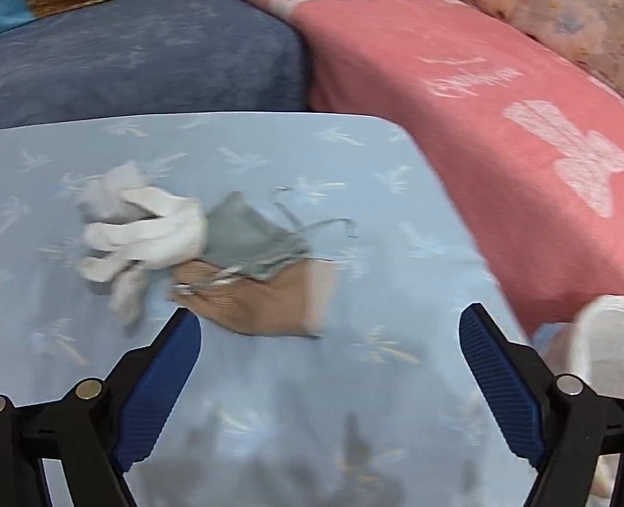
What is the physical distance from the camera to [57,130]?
1.212ft

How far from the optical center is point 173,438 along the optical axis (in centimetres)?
22.2

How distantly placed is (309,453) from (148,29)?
729 millimetres

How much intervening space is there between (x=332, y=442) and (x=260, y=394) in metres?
0.060

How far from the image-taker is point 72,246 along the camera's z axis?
0.945ft

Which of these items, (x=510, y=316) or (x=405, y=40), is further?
(x=405, y=40)

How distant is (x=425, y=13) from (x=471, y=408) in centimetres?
79.2

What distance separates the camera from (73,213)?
308 mm

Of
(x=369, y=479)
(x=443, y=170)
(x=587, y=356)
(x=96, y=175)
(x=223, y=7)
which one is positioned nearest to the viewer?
(x=369, y=479)

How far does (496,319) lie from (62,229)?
412mm

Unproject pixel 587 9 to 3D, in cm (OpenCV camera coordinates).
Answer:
(71.8, -61.1, 62.5)

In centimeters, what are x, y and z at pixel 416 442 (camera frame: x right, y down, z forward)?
(7.4, 14.0, 24.5)

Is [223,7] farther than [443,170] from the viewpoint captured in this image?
Yes

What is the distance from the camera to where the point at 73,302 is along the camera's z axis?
10.28 inches

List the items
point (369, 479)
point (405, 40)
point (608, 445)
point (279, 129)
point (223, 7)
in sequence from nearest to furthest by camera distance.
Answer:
point (608, 445), point (369, 479), point (279, 129), point (405, 40), point (223, 7)

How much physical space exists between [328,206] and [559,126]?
0.433 m

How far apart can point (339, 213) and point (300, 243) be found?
0.076 m

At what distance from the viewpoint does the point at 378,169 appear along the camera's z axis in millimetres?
414

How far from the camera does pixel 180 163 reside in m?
0.366

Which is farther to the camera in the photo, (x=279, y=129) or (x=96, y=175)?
(x=279, y=129)

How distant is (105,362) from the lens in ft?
0.791

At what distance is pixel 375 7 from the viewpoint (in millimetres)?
646

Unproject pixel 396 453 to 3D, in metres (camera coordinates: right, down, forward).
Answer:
(0.058, 0.145, 0.239)
